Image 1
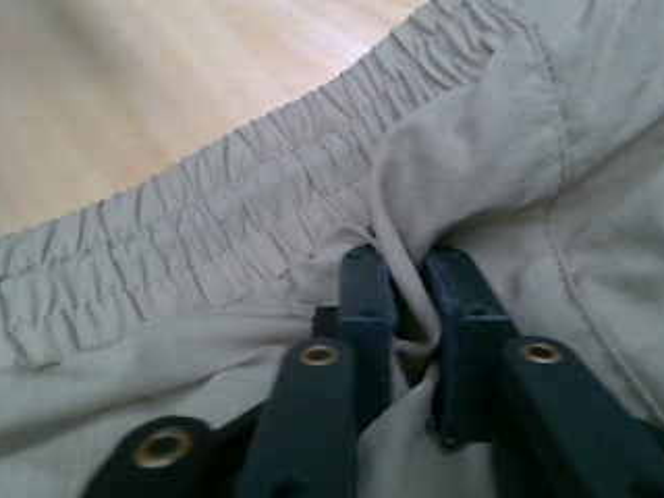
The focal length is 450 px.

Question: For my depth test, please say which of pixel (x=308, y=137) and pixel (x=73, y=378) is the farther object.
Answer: pixel (x=308, y=137)

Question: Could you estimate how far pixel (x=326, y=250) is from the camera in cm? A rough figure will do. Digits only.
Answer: 11

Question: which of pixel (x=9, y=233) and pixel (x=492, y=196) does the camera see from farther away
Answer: pixel (x=9, y=233)

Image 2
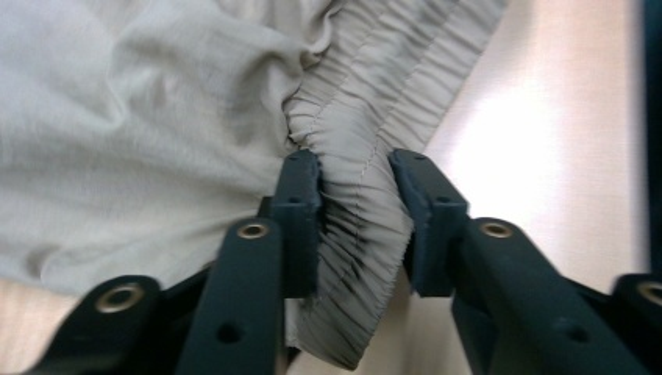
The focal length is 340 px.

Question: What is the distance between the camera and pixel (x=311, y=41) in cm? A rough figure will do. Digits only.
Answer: 13

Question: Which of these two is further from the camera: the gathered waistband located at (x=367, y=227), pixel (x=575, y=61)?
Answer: pixel (x=575, y=61)

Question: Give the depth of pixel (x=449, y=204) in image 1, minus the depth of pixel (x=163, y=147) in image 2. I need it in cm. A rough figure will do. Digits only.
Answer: -2

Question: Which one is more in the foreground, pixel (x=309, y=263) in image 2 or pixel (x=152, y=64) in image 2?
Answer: pixel (x=309, y=263) in image 2

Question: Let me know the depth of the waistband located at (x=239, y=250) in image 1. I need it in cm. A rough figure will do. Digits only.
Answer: 12

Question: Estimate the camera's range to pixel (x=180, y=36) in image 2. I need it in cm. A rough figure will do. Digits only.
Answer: 12

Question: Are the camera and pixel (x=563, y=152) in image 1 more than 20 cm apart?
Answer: no

